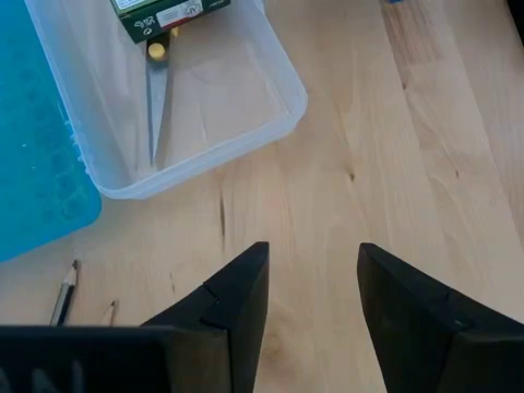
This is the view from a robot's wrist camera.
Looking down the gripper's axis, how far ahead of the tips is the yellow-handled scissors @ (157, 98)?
Something like 0.156 m.
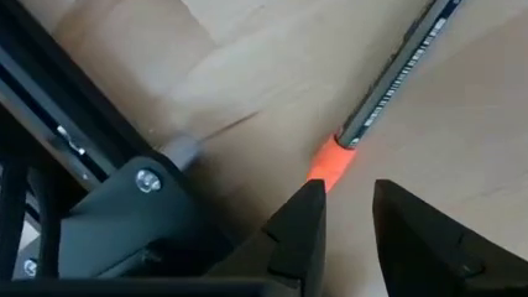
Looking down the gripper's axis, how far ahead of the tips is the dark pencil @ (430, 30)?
Something like 0.025 m.
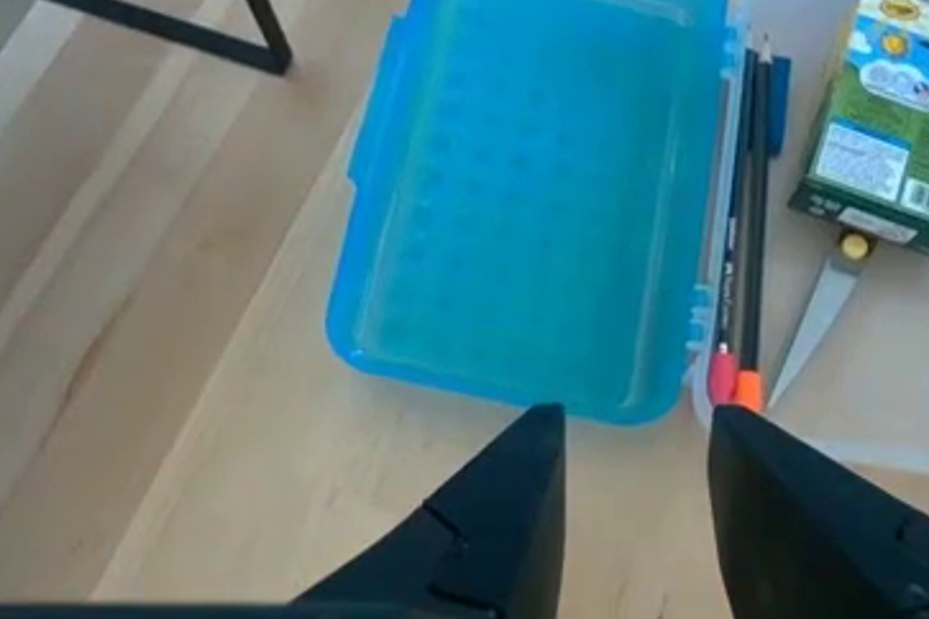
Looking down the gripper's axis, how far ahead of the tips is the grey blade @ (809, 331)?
Something like 0.228 m.
